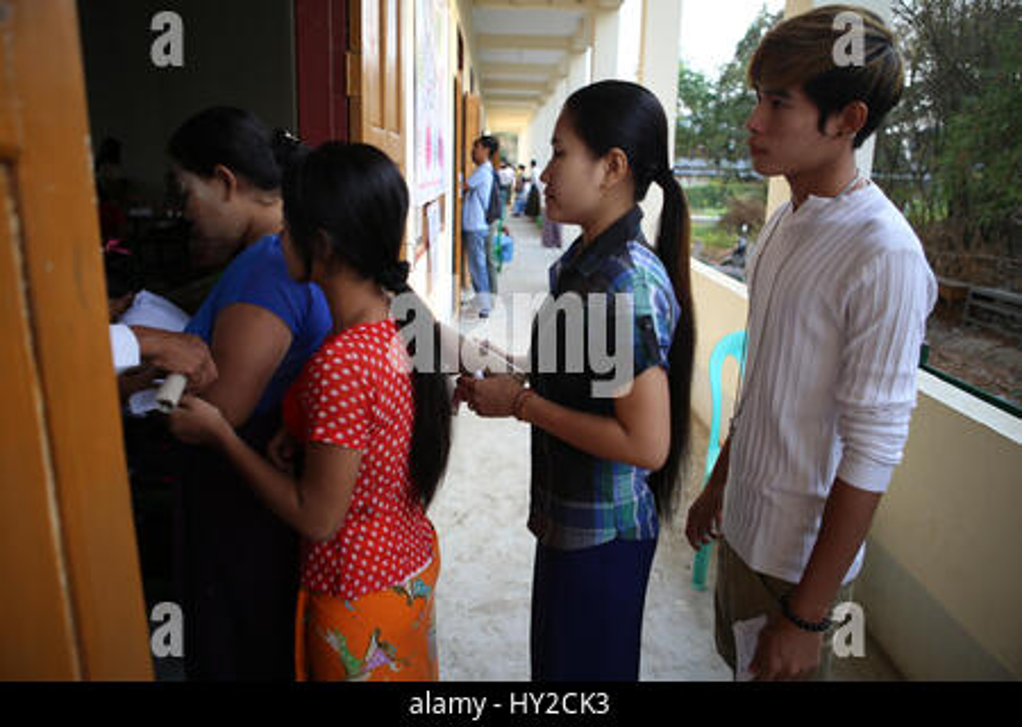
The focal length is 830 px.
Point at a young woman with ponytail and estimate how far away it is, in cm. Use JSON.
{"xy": [589, 428], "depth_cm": 142.2}
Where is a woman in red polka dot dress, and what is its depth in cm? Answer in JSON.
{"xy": [353, 430], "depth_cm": 133.2}
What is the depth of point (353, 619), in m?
1.408
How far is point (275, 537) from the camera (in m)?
1.634
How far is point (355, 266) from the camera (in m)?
1.413
